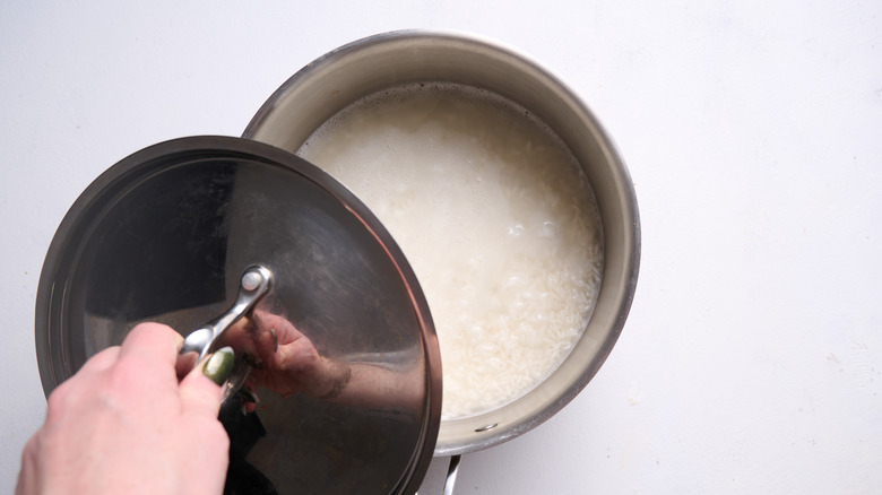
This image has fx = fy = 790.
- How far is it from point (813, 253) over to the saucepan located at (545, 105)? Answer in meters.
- 0.199 meters
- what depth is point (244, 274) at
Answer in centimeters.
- 31.2 centimeters
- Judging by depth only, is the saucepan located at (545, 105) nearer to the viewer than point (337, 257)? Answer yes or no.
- no
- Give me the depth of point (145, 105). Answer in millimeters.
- 483 millimeters
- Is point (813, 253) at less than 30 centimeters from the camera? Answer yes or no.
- no
